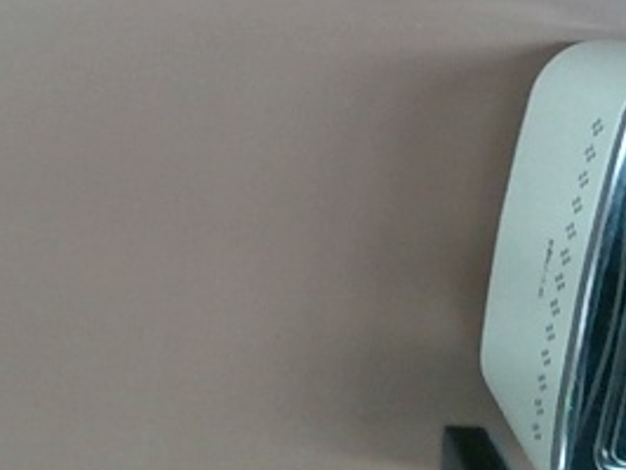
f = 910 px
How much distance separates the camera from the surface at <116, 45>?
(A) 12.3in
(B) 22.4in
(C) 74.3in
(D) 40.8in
B
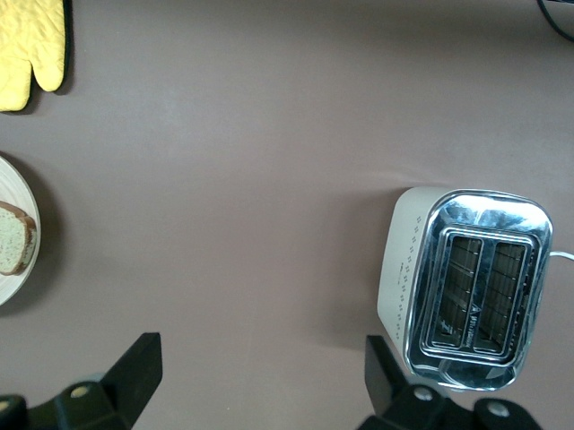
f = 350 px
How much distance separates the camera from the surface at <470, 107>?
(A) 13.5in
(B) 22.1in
B
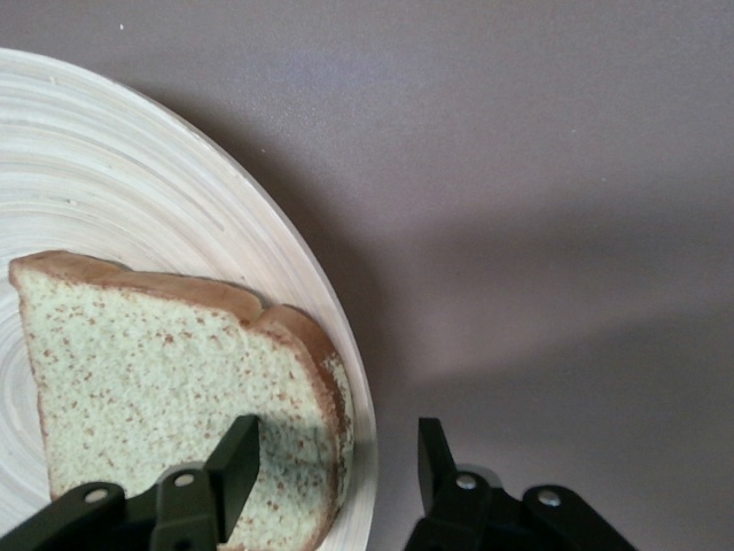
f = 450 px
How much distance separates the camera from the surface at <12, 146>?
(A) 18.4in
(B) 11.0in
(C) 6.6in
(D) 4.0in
C
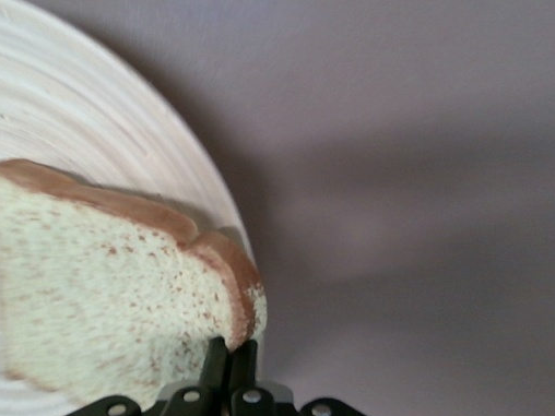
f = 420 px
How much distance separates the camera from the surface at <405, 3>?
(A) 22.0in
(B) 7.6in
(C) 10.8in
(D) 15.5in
B
